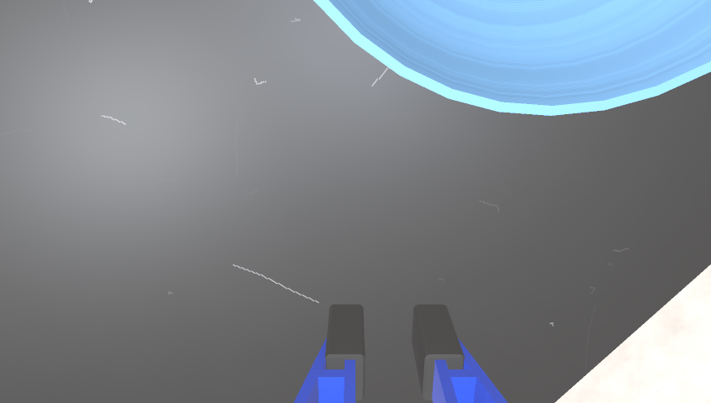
Prompt: hey which is further back, pixel (612, 10) or pixel (454, 183)
Response: pixel (454, 183)

Prompt: need distance pixel (476, 219) to pixel (454, 183)
(Unit: meters) Just the number.
Response: 0.020

Prompt: Any idea how far pixel (537, 316) is from pixel (453, 84) in meters? Just the number.
Response: 0.139

Prompt: What's the depth to pixel (474, 72) in meters? Just the number.
Response: 0.146

Prompt: What's the distance to pixel (40, 211) from the camera position in meters? Just the number.
Response: 0.199

Prompt: Looking at this photo, what's the depth of pixel (537, 316) in meters? Just the number.
Response: 0.222

Prompt: Can you tell if pixel (476, 219) is closer to the camera than pixel (453, 84)? (yes/no)
Response: No

Prompt: How far would I have to move to get from pixel (612, 10) to pixel (474, 72) in a straight line in meters? Just the number.
Response: 0.059

